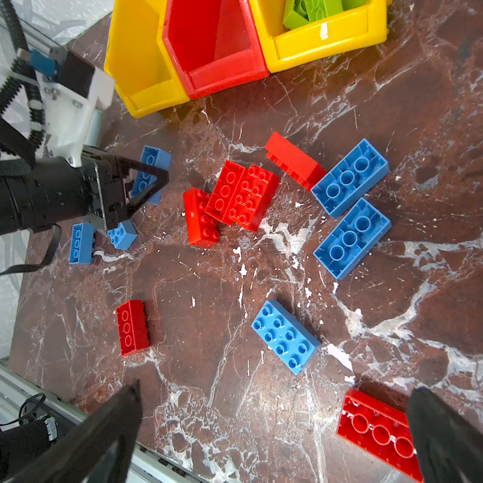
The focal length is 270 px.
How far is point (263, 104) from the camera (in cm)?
33.4
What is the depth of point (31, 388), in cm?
51.4
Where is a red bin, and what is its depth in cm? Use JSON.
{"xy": [209, 31], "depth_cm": 37.3}
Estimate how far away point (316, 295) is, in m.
0.27
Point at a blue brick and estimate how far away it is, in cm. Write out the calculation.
Location: (362, 168)
Edge pixels: (336, 165), (364, 194)
Apparent span = sqrt((364 - 336)**2 + (194 - 165)**2) = 40 px
Actual span ~ 3.7 cm
Distance = focal length * actual span / apparent span = 270 * 3.7 / 40 = 25.0 cm
